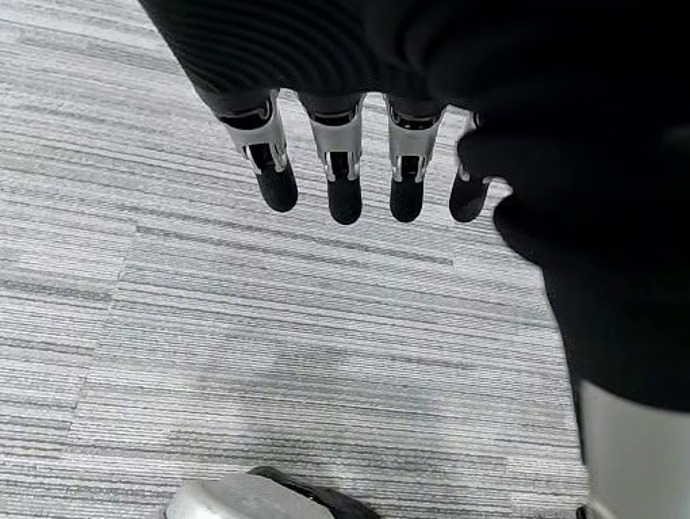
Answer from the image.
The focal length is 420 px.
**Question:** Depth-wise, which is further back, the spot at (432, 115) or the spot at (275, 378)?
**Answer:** spot at (275, 378)

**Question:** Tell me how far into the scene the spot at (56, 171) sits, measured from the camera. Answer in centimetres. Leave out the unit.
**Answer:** 58.9

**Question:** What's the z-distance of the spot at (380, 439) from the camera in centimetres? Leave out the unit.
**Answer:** 51.3

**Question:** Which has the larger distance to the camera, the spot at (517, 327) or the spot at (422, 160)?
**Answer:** spot at (517, 327)

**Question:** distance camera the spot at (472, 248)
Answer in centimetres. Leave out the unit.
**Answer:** 65.4

